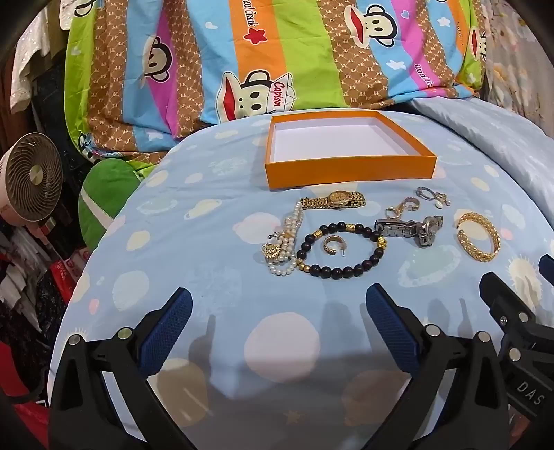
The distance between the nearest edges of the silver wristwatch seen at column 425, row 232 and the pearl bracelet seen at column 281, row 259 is 0.062 meters.
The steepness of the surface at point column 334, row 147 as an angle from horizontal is 1 degree.
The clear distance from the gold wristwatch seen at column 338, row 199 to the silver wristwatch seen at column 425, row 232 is 0.035 meters.
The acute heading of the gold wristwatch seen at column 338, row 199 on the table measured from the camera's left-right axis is 12 degrees.
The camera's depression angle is 44 degrees.
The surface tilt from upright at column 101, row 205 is 34 degrees.
